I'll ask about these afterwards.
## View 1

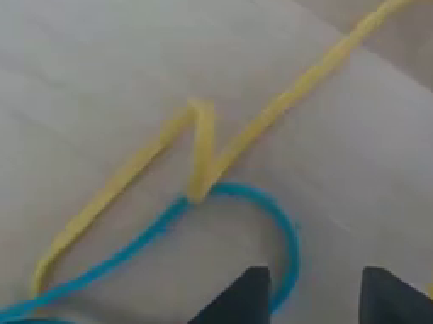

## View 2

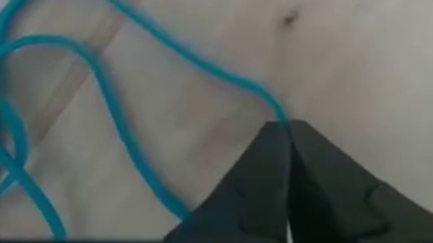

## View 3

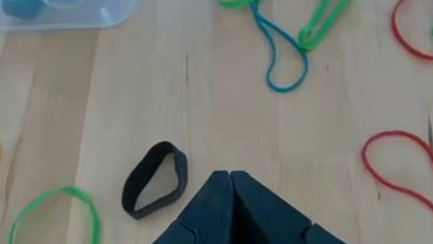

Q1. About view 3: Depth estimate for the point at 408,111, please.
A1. 0.28 metres, roughly.

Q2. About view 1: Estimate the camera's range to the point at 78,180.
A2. The point at 78,180 sits about 0.11 metres away.

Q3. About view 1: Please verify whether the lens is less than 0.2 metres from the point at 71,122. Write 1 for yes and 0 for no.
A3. 1

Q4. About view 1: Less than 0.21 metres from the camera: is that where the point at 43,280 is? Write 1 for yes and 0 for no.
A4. 1

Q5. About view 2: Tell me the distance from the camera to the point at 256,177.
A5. It's about 0.08 metres away.

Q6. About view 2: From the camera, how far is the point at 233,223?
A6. Somewhere near 0.06 metres.

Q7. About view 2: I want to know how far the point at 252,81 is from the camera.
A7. 0.11 metres, roughly.

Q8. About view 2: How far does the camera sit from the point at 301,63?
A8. Roughly 0.10 metres.

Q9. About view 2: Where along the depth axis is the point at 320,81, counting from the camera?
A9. Approximately 0.10 metres.

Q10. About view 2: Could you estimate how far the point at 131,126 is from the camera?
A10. Around 0.11 metres.

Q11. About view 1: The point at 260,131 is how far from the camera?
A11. Depth: 0.11 metres.

